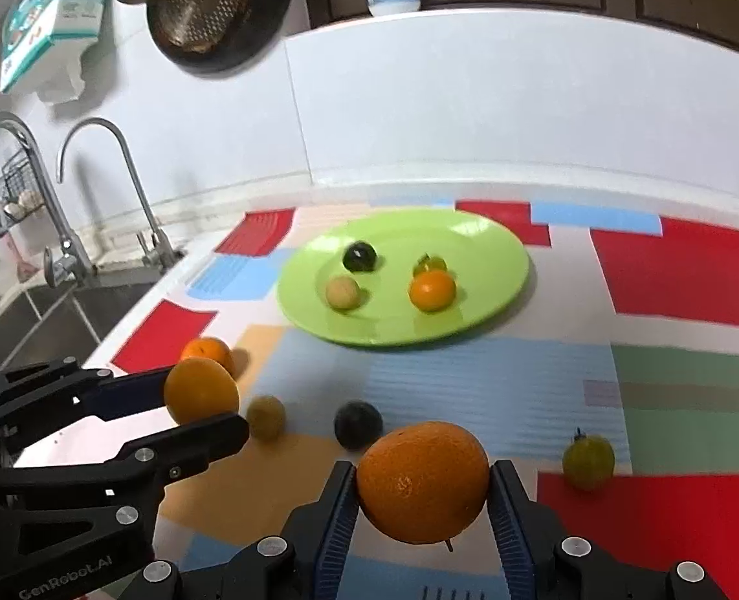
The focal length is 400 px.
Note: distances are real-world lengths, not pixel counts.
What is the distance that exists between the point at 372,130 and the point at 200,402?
390mm

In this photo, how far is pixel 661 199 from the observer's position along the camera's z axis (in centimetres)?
35.6

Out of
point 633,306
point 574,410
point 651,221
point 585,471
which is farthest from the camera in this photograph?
point 651,221

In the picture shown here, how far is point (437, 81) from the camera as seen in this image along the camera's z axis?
1.274 ft

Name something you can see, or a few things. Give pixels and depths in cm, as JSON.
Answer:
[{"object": "tan fruit", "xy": [266, 417], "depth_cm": 22.4}, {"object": "green tomato", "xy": [589, 461], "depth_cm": 15.7}, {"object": "dark fruit", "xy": [357, 424], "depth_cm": 20.7}]

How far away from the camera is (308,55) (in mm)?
406

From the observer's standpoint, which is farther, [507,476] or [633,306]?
[633,306]

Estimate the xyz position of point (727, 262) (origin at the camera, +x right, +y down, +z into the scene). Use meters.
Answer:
(0.375, -0.060, 0.299)

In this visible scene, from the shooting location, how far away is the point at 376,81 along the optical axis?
407mm

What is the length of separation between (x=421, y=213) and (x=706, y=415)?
33.1 centimetres

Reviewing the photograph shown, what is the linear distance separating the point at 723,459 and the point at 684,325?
128mm

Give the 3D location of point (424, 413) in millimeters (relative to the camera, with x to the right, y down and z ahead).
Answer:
(32, 67, 229)

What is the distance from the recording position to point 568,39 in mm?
312

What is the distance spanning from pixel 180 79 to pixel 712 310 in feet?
2.229

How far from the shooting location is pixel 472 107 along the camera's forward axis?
0.394 m

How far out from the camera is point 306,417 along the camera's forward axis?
244 mm

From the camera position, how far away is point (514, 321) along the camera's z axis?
28.3 cm

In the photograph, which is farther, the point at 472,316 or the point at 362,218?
the point at 362,218
